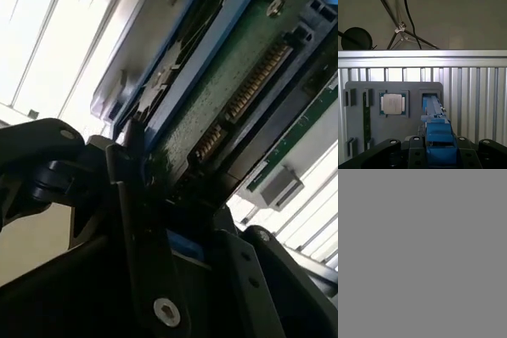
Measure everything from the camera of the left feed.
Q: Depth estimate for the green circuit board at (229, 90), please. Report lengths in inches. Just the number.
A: 4.1
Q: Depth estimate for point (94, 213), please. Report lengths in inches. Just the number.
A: 4.0
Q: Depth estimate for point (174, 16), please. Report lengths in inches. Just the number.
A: 9.5
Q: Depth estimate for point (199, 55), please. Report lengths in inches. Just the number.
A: 5.0
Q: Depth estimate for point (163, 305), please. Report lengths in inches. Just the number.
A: 2.7
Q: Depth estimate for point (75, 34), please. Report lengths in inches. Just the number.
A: 10.1
